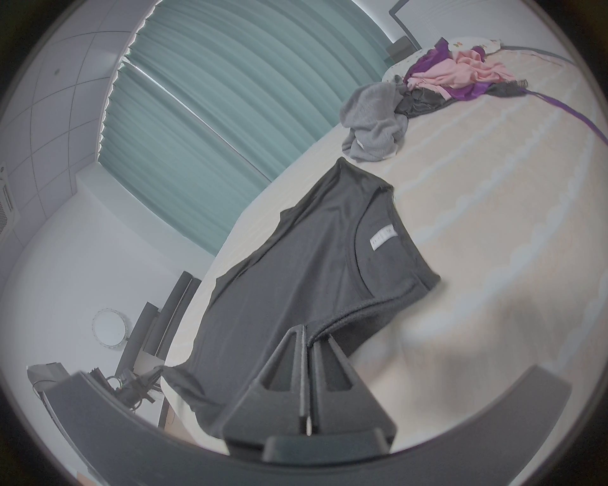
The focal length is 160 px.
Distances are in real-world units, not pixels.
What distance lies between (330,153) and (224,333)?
623 mm

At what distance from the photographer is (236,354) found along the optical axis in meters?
0.222

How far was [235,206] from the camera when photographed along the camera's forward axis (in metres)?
1.848

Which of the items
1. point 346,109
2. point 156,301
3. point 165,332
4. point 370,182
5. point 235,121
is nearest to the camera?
point 370,182

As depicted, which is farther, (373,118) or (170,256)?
(170,256)

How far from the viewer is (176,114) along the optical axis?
1095mm

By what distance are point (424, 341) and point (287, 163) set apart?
165.1 centimetres

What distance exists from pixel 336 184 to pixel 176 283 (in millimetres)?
2471

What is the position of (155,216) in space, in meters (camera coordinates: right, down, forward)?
(-2.196, -0.395, 1.904)

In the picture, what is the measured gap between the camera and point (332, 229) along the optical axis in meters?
0.247

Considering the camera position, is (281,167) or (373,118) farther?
(281,167)

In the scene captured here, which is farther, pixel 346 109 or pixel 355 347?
pixel 346 109

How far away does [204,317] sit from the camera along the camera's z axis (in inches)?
17.64

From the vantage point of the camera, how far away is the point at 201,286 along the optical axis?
817 mm

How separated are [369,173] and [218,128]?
1.668m

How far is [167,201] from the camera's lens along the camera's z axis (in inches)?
70.49

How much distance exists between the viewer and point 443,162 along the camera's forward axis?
6.31 inches

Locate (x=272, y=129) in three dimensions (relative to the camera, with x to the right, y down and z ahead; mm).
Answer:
(-278, -1014, 1273)

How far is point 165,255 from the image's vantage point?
186.8cm

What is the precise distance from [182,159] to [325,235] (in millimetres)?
2029

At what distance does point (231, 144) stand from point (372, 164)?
61.90 inches

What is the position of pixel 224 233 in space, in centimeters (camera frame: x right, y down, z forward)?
(-109.6, -13.3, 215.4)

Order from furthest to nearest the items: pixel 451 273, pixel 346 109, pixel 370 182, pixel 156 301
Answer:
pixel 156 301 → pixel 346 109 → pixel 370 182 → pixel 451 273
